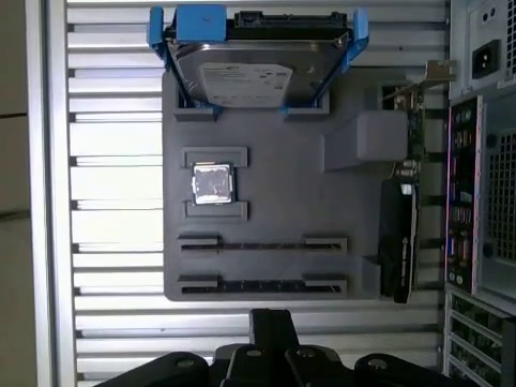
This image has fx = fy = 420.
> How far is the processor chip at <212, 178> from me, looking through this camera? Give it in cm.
36.4 cm.
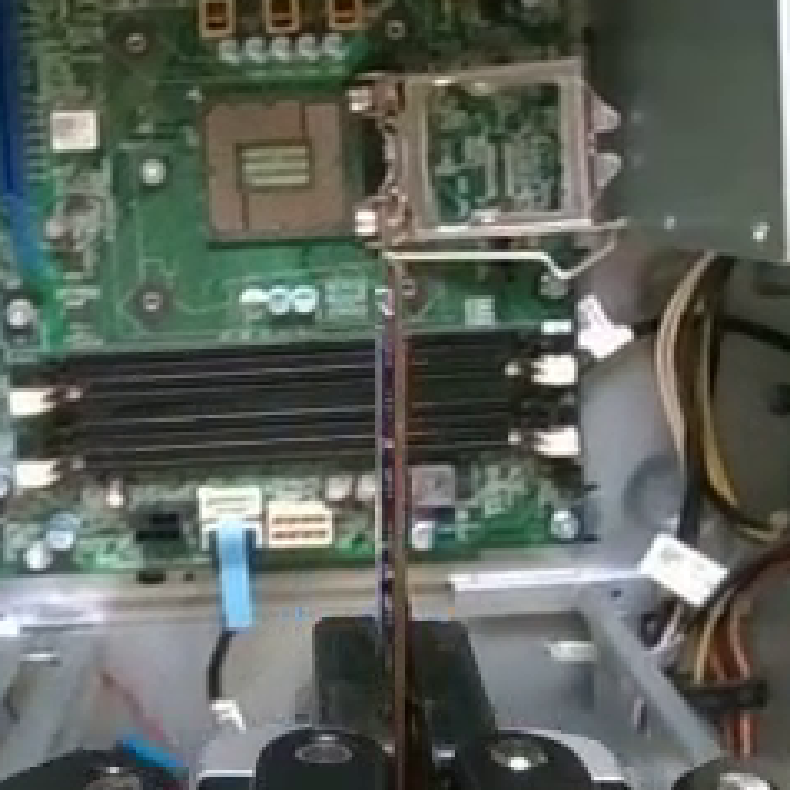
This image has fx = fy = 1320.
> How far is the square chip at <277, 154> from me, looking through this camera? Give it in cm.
38.3 cm.
